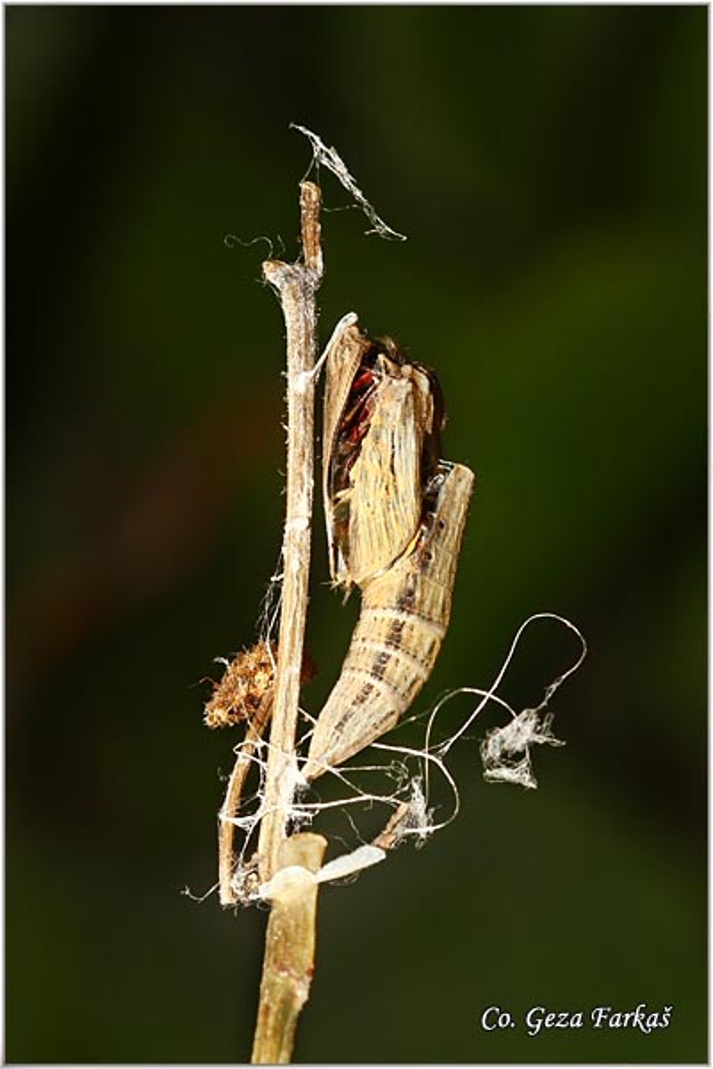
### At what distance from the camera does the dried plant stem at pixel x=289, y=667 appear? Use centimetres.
It's 7.8 centimetres away.

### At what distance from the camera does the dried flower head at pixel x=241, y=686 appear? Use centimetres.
It's 8.0 centimetres away.

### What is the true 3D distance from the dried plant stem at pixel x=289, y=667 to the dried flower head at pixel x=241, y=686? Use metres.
Just about 0.003 metres.

